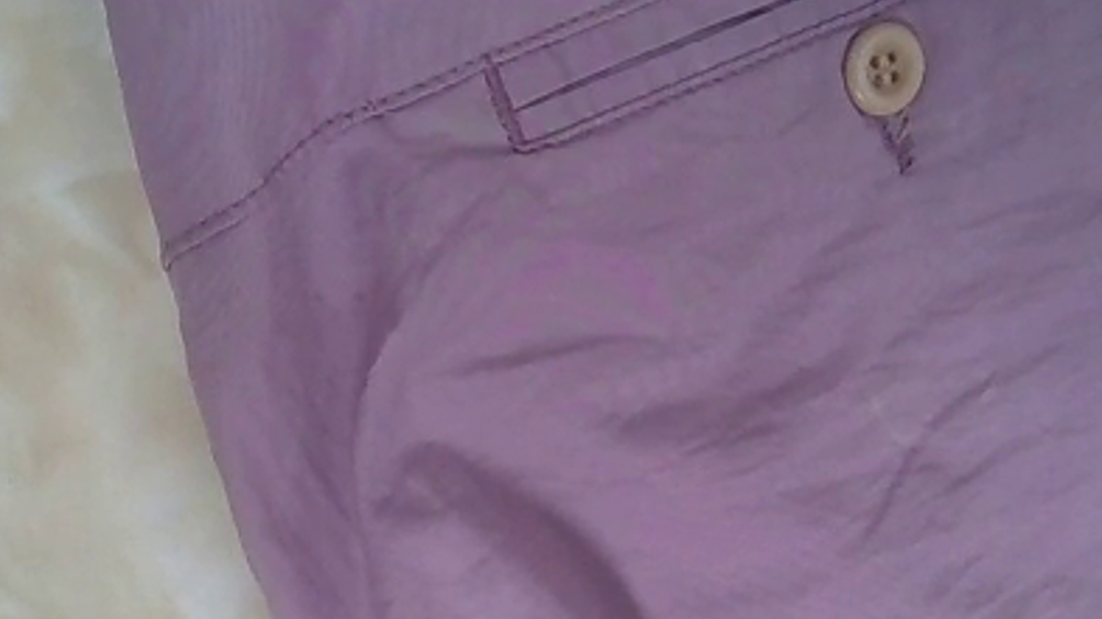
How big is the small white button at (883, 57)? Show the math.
Real span ≈ 1.6 cm
Opposite edges: (883, 21), (883, 119)
Span in the image = 119 − 21 = 98 px
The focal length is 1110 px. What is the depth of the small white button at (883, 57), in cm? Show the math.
Distance = focal length × real span ÷ span in the image = 1110 × 1.6 ÷ 98 = 18.1 cm
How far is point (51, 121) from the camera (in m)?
0.174
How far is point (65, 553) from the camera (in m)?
0.188
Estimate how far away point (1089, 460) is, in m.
0.220
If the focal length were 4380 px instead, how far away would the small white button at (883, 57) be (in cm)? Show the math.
Distance = focal length × real span ÷ span in the image = 4380 × 1.6 ÷ 98 = 71.5 cm
